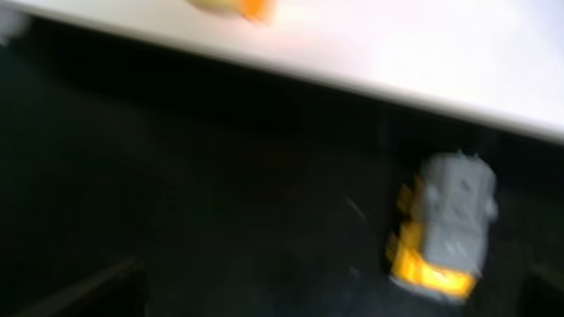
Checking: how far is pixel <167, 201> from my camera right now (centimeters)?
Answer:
34.1 cm
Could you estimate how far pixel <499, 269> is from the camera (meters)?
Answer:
0.309 m
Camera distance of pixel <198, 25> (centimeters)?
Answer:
27.9 cm
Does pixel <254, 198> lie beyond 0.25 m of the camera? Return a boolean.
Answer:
true
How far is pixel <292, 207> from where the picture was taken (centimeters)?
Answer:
33.3 cm
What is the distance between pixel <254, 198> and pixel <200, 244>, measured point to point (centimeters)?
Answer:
5.9 cm
